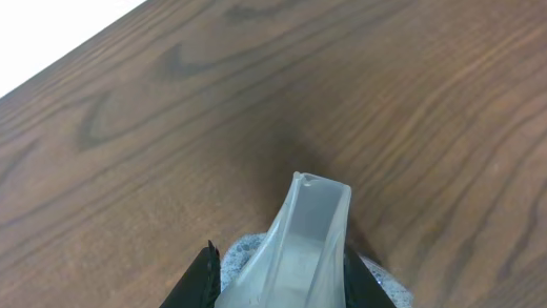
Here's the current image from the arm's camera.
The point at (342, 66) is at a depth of 0.267 meters.
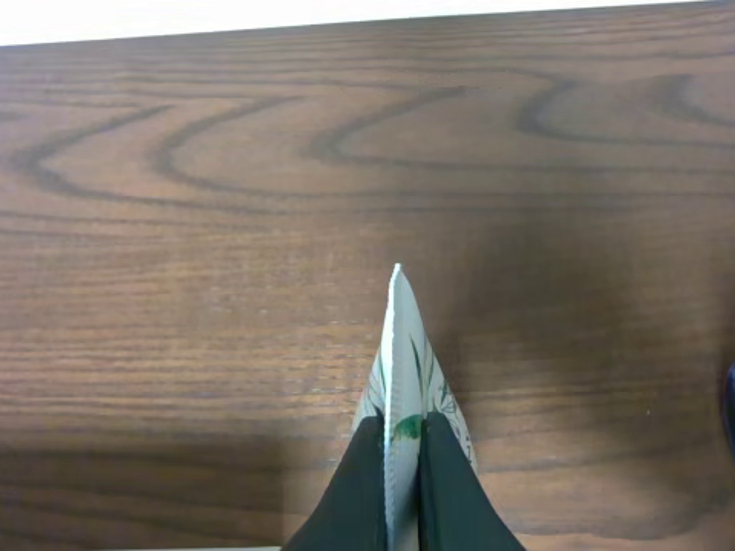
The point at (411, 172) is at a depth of 0.311 meters.
